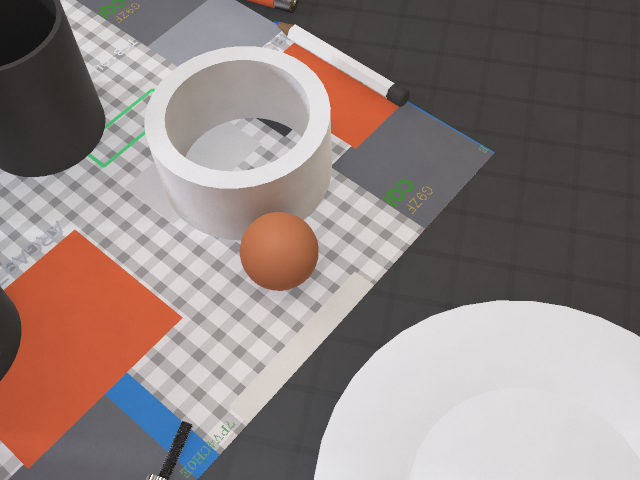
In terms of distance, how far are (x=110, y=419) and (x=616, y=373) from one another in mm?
239

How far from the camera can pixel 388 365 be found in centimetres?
36.7

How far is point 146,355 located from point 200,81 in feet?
0.50

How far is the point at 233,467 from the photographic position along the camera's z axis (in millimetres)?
357

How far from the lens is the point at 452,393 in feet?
1.20

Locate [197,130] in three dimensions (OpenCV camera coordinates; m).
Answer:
(-0.071, -0.064, 0.455)

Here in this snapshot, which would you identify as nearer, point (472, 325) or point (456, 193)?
point (472, 325)

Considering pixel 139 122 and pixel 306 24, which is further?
pixel 306 24

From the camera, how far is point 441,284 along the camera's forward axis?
0.40 metres

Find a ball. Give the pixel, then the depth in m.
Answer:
(279, 251), 0.374 m

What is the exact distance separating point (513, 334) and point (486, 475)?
0.07 meters

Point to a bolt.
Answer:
(173, 453)

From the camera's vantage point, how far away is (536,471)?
1.142 ft

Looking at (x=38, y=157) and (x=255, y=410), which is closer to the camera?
(x=255, y=410)

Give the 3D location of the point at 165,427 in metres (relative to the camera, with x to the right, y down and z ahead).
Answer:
(-0.073, 0.088, 0.368)

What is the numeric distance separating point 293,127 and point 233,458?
0.20 meters

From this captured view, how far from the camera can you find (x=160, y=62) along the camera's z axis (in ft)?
1.62

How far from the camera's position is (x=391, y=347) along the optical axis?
0.37 metres

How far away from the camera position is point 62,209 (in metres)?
0.44
